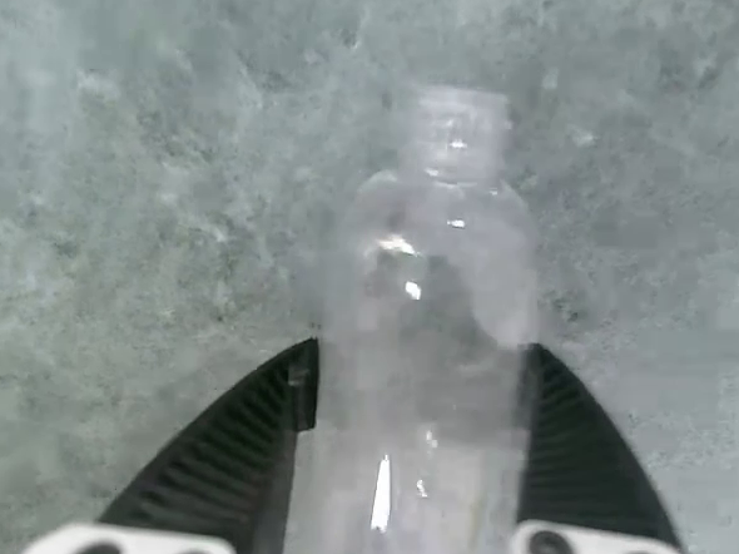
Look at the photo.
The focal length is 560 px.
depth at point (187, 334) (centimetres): 13.4
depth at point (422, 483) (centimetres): 14.0
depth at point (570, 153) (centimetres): 12.1
